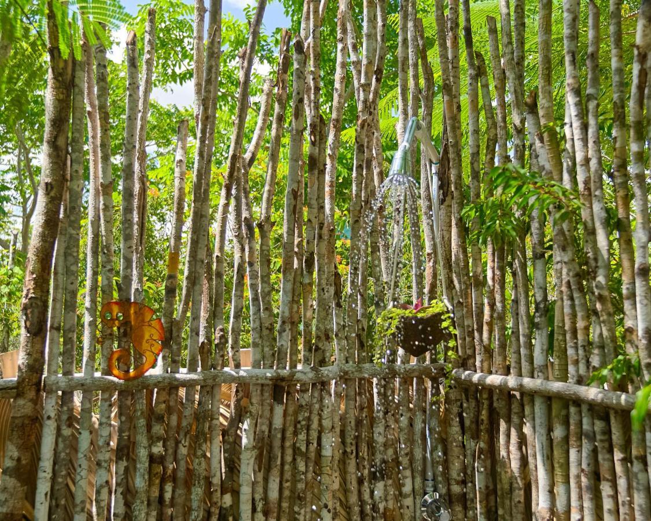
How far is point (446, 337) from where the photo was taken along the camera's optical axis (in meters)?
2.15

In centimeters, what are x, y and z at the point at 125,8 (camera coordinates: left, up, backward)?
(49, 62, -145)

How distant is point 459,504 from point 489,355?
538mm

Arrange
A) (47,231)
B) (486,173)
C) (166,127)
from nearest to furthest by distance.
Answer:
1. (47,231)
2. (486,173)
3. (166,127)

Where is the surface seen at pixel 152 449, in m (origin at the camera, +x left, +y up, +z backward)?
(0.52, -0.56, -1.77)

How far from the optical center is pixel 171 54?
590cm

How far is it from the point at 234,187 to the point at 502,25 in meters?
1.08

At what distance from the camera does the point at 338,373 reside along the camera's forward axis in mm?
2055

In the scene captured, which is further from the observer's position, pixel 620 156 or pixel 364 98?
pixel 364 98

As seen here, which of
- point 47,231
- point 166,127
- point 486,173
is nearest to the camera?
point 47,231

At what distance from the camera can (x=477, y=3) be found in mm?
3551

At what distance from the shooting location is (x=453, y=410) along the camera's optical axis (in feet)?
6.97

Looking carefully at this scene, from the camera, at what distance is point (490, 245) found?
207 cm

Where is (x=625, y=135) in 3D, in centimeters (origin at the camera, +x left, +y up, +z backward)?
(-81, 34, -160)

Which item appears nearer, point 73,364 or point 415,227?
point 73,364

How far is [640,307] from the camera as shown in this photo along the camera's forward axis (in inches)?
60.0

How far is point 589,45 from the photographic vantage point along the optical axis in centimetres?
171

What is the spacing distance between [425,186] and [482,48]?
1.75m

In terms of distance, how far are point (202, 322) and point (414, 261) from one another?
86cm

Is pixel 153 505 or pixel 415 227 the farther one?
pixel 415 227

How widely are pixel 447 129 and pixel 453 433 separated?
1.11 meters

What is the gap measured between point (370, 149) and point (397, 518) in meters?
1.34

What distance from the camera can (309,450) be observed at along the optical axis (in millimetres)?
1979
